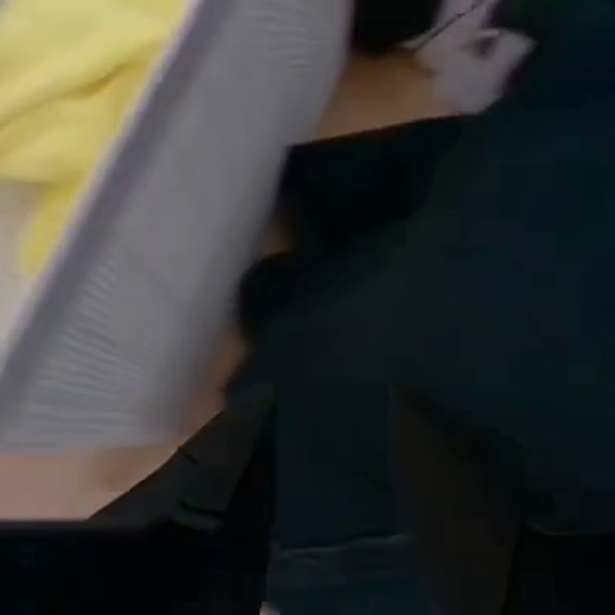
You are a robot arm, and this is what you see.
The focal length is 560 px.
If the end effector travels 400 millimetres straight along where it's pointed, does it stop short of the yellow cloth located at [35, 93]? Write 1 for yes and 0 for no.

0

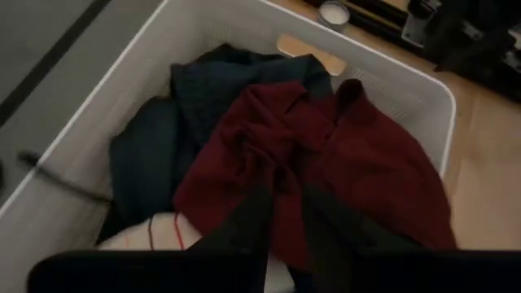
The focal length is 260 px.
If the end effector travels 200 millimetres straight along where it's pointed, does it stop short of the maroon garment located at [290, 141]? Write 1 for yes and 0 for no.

0

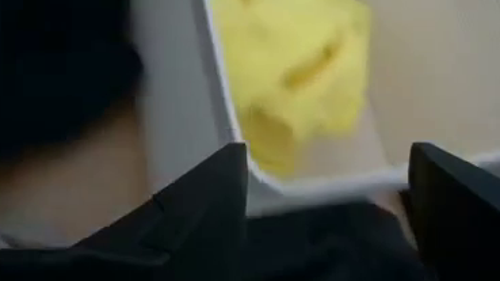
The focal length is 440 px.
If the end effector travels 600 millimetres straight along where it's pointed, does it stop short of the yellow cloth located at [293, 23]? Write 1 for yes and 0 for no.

0

